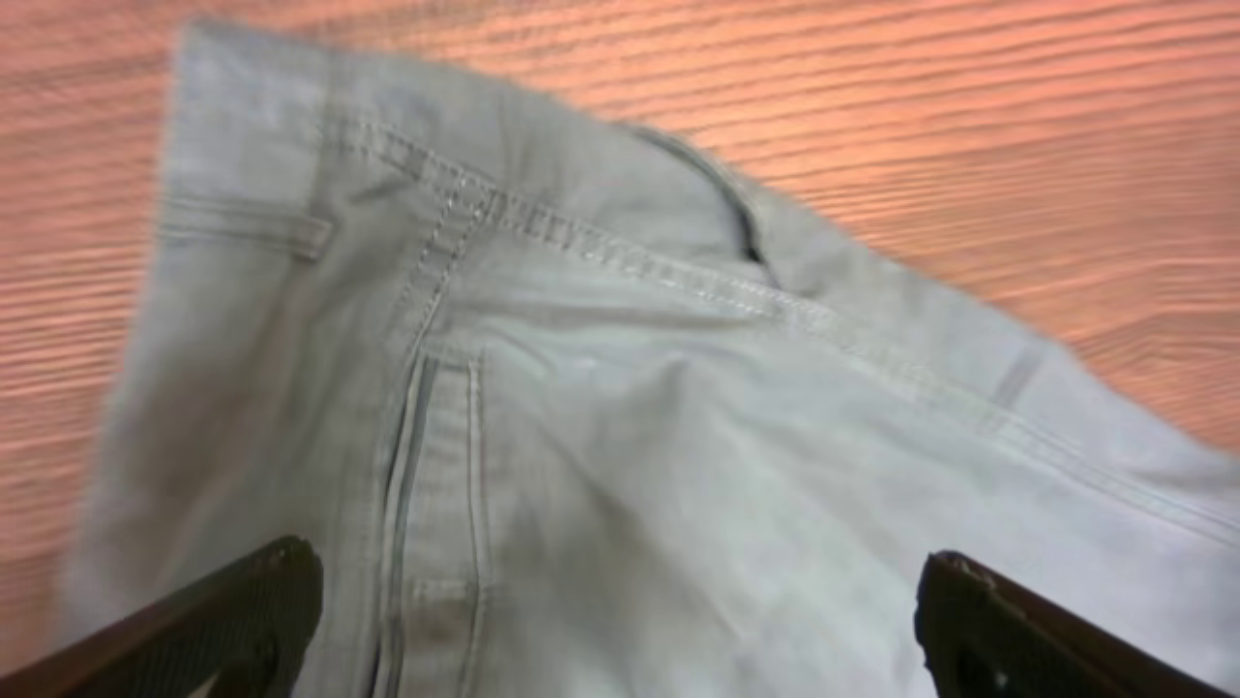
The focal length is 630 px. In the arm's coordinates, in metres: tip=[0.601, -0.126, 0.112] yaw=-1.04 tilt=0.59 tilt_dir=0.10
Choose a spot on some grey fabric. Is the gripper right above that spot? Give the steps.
Grey fabric: at (622, 423)
Going straight down, the gripper lands at: (524, 479)
Gap right in the image ≈ 0.033 m
Gap up in the image ≈ 0.018 m
Image right, in the arm's axes = (cos(yaw), sin(yaw)) = (cos(-1.04), sin(-1.04)) = (0.506, -0.862)
Image up, in the arm's axes = (-sin(yaw), cos(yaw)) = (0.862, 0.506)
Move = gap right × image right + gap up × image up = 0.033 × (0.506, -0.862) + 0.018 × (0.862, 0.506) = (0.032, -0.019) m
New position = tip + move = (0.601, -0.126) + (0.032, -0.019) = (0.633, -0.145) m
Distance to move = √(0.032² + (-0.019)²) = 0.037 m
Lined up (within 0.02 m)? 0.037 ≥ 0.02, so no
